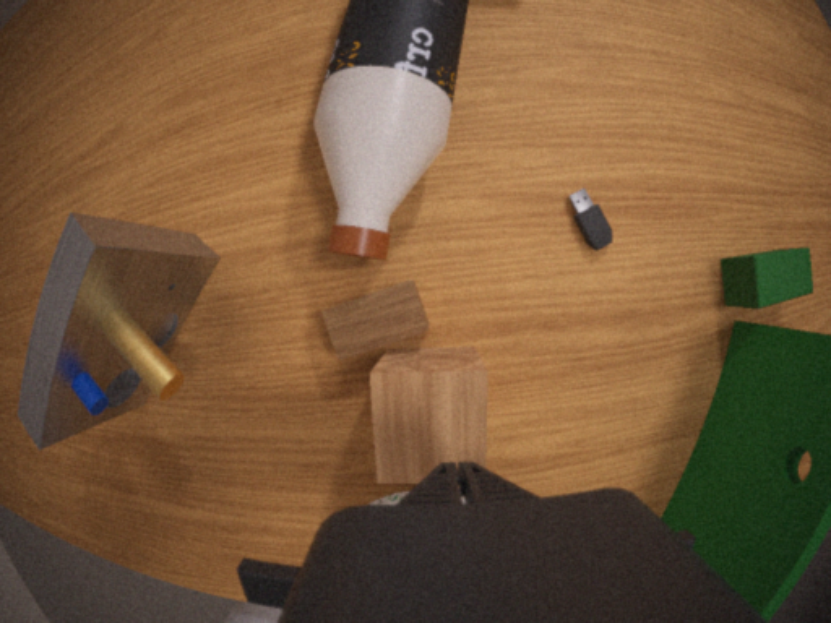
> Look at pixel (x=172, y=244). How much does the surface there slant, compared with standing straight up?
0 degrees.
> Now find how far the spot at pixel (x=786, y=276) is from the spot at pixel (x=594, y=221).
0.152 m.
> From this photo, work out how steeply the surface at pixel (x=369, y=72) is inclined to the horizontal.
5 degrees.
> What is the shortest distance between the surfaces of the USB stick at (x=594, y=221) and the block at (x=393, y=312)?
0.104 m.
